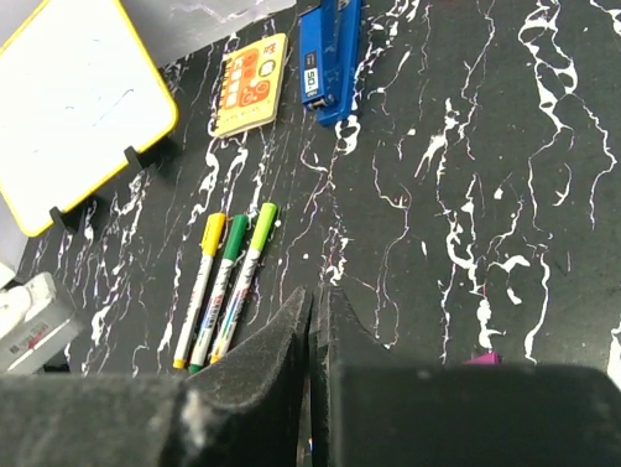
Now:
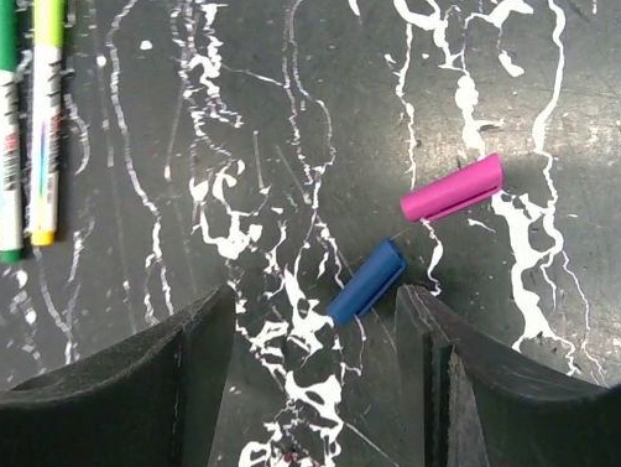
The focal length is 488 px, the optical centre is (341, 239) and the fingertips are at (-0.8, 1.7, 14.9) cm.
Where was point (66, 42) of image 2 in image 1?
[264, 249]
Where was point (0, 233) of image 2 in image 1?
[194, 354]
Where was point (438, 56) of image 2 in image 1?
[469, 285]
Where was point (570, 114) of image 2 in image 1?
[550, 334]
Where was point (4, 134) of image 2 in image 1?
[216, 294]
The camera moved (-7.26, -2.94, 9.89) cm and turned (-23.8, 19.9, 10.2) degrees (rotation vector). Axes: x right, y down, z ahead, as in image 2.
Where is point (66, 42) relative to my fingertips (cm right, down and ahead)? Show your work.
Same point in image 1: (264, 249)
Lens distortion: small, but the shift is too small to rely on once the turn is undone
Depth ≈ 24.2 cm
Right of the camera ≈ -13.8 cm
Down from the camera ≈ -9.9 cm
Offset = (right, down, depth) - fingertips = (-13.8, -9.9, 24.2) - (-0.8, 1.7, 14.9) = (-13.0, -11.6, 9.3) cm
Would the fingertips close on that exact spot? no
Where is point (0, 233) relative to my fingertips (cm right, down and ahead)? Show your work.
Same point in image 1: (194, 354)
Lens distortion: small
Without the rotation = (194, 354) rotated by (23.8, -19.9, -10.2) degrees = (-8, 195)
Shift in y = 195 - 233 = -38 px
Pixels from centre = 195 - 239 = -44 px
Depth = (focal length * move down - pixels from centre * move ahead) / shift = (488 * (-2.94) - (-44) * 9.89) / (-38) = (-1434.72 - (-435.16)) / (-38) = -999.56 / (-38) = 26.3 cm
Right of the camera ≈ -18.6 cm
Down from the camera ≈ -0.4 cm
Offset = (right, down, depth) - fingertips = (-18.6, -0.4, 26.3) - (-0.8, 1.7, 14.9) = (-17.8, -2.1, 11.4) cm
Would the fingertips close on that exact spot? no
